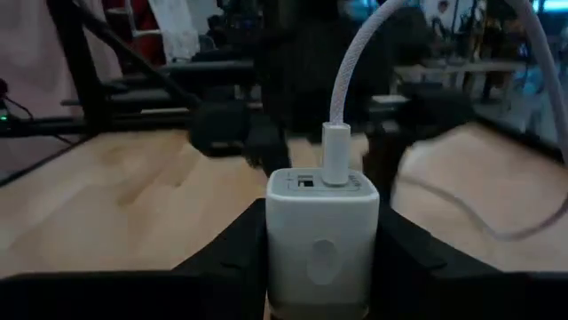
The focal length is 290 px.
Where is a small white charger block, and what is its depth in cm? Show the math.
Pixel: (322, 216)
Edges: (268, 243), (374, 243)
Size in pixels = 374 - 268 = 106 px
Real size ≈ 2.9 cm
Distance from the camera = focal length · real size / size in pixels = 290 · 2.9 / 106 = 7.9 cm
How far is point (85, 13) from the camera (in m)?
0.49
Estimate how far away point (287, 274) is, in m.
0.08
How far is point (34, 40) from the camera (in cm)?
175.9
